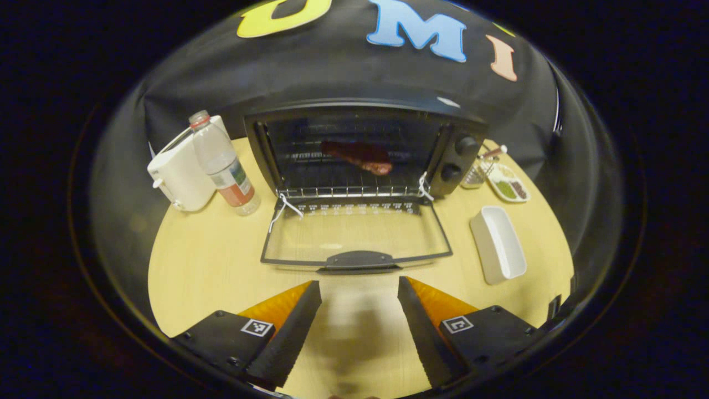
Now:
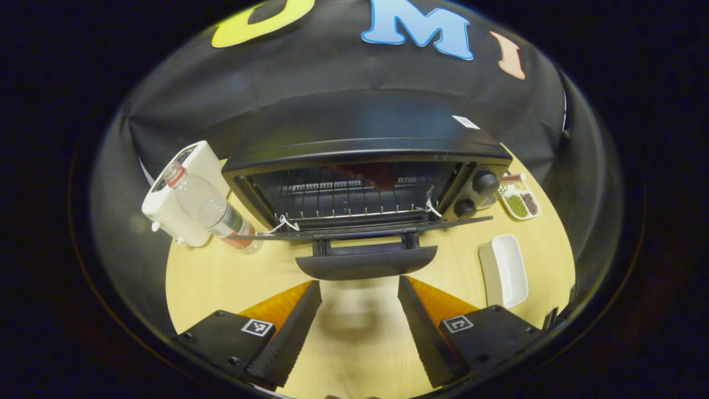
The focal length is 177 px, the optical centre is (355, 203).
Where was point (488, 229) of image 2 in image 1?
[479, 209]
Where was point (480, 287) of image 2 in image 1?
[474, 261]
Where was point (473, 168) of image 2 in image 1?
[453, 130]
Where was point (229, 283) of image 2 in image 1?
[221, 248]
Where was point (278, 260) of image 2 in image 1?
[274, 224]
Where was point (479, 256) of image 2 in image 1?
[472, 231]
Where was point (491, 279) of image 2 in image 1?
[485, 252]
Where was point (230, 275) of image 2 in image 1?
[223, 240]
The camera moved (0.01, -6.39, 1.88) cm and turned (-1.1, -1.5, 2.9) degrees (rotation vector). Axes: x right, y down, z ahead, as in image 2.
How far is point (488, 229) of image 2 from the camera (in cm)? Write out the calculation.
Match in image 1: (479, 209)
Lens distortion: too large to triangulate
Depth ≈ 27.3 cm
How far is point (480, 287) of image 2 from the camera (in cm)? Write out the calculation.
Match in image 1: (474, 261)
Lens distortion: too large to triangulate
Depth ≈ 20.9 cm
